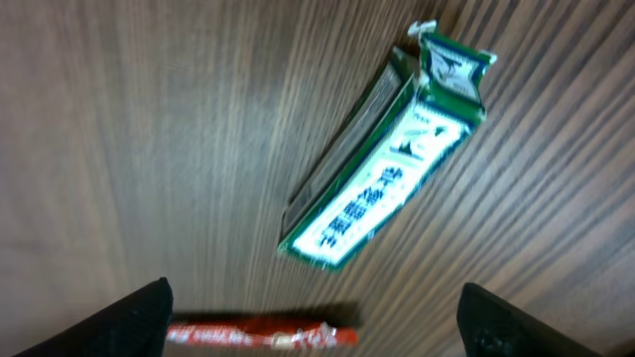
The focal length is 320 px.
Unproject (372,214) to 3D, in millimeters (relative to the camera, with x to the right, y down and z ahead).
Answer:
(21, 14, 120)

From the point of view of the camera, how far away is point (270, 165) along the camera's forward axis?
0.495ft

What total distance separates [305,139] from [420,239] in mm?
84

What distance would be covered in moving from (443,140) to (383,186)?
25 mm

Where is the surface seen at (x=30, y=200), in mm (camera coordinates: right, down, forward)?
(-160, 13, 179)

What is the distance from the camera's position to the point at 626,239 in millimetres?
158

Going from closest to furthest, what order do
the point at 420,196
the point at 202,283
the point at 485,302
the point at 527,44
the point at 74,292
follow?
the point at 485,302
the point at 527,44
the point at 420,196
the point at 202,283
the point at 74,292

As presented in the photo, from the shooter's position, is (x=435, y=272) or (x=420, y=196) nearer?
(x=420, y=196)

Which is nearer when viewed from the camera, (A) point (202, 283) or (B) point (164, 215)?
(B) point (164, 215)

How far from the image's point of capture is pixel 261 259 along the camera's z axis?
7.55 inches

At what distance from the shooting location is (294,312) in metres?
0.223

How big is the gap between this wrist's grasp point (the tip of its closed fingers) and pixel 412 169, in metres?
0.050

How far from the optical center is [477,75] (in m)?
0.099

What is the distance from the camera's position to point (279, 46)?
11.9 cm

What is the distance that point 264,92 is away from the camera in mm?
130

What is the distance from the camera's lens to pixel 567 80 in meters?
0.117

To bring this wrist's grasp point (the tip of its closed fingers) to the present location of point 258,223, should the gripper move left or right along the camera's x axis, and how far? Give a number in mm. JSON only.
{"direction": "left", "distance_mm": 30}

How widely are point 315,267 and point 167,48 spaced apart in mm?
137

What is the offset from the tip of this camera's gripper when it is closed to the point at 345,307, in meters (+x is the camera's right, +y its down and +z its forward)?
(0.021, 0.052, 0.119)

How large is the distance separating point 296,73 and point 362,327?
0.600 feet

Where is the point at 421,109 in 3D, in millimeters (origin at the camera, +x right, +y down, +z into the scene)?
(30, -19, 91)

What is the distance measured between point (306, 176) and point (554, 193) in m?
0.114

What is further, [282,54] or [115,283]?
[115,283]

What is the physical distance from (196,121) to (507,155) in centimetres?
13.5

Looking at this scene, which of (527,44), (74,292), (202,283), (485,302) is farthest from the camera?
(74,292)

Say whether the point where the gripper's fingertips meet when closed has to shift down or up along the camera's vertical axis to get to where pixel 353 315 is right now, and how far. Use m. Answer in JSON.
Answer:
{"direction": "down", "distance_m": 0.059}

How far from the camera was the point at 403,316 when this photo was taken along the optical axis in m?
0.214
